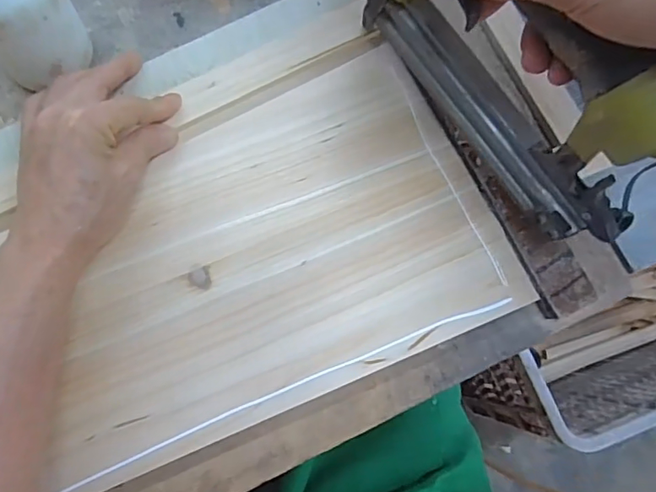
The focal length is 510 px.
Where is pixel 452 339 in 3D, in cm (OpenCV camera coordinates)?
(8.3, 6.5, 37.1)

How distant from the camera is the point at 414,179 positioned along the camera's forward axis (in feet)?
1.25

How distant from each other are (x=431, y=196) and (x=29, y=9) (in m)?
0.28

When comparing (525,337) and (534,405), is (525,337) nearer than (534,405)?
Yes

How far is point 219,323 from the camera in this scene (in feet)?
1.10

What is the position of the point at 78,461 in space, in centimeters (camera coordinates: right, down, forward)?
(-15.3, 13.3, 29.4)

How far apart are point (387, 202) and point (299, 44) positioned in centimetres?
13.3

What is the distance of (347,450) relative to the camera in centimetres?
43.0

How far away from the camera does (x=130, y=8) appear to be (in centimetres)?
37.0

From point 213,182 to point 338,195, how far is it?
89mm

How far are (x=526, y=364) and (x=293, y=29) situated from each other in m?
0.60

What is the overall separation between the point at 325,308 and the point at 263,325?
0.04m

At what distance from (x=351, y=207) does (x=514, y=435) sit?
0.89 m

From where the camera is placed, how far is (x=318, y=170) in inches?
14.40

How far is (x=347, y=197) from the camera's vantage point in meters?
0.37

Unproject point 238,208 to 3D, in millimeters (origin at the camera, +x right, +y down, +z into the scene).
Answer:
(-63, -26, 348)

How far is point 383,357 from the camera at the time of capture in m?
0.35

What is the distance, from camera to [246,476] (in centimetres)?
32.5

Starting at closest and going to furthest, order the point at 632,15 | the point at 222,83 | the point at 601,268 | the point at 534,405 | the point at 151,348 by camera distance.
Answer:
the point at 632,15
the point at 151,348
the point at 222,83
the point at 601,268
the point at 534,405

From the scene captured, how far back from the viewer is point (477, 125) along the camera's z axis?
35.2 centimetres

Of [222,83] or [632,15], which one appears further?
[222,83]

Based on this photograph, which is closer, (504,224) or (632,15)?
(632,15)

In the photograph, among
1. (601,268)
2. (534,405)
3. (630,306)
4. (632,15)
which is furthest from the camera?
(630,306)
